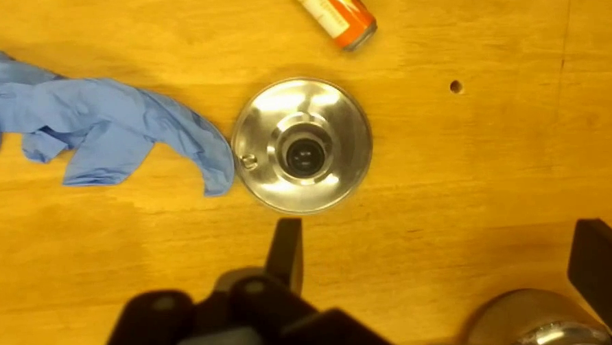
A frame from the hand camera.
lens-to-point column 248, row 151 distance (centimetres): 33.7
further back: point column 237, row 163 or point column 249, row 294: point column 237, row 163
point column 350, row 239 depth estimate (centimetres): 37.5
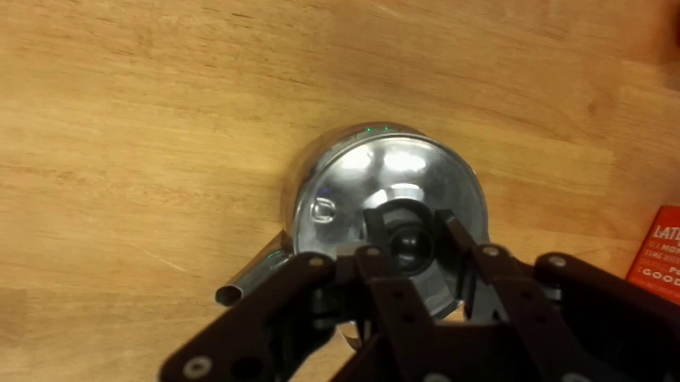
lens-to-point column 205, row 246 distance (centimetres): 26.6
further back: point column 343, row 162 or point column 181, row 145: point column 181, row 145
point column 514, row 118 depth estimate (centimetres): 31.2
